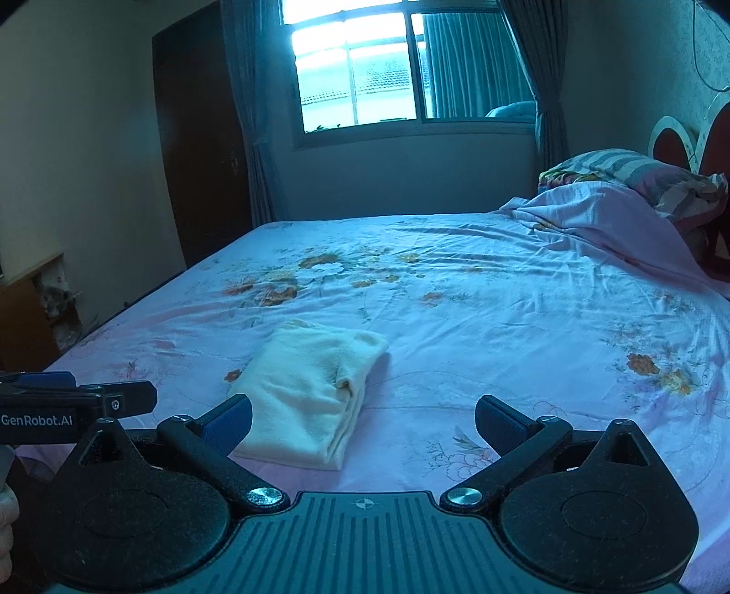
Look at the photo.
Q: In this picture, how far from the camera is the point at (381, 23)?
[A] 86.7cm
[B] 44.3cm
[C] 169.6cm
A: [C] 169.6cm
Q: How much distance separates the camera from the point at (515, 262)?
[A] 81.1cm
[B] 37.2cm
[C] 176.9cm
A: [A] 81.1cm
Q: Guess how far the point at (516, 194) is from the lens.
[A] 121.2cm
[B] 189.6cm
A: [B] 189.6cm
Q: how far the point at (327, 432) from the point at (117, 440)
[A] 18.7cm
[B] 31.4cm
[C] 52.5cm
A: [B] 31.4cm
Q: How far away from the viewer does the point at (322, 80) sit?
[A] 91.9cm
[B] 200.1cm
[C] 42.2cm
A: [B] 200.1cm
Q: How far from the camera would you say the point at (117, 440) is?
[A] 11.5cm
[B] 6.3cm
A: [B] 6.3cm
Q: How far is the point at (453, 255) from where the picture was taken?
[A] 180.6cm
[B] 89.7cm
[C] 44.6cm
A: [B] 89.7cm
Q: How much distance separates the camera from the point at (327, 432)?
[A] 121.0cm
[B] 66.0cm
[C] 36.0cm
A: [C] 36.0cm
